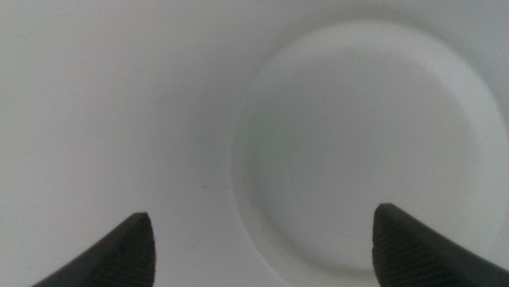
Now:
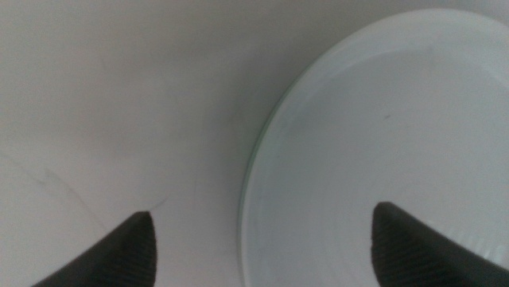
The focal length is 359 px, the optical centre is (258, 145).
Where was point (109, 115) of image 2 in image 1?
out of view
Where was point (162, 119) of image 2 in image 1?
out of view
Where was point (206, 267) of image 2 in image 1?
out of view
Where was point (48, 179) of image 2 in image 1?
out of view
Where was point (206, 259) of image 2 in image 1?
out of view
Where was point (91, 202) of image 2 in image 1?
out of view
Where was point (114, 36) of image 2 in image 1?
out of view
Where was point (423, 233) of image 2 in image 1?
on the gripper
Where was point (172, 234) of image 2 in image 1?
out of view
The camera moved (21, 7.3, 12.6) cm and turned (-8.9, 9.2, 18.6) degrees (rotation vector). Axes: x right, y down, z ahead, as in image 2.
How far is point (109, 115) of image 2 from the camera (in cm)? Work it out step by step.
Same point in image 1: out of view, so can't triangulate
Depth ≈ 15.7 cm
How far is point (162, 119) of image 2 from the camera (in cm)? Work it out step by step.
Same point in image 1: out of view, so can't triangulate
Depth ≈ 16.1 cm
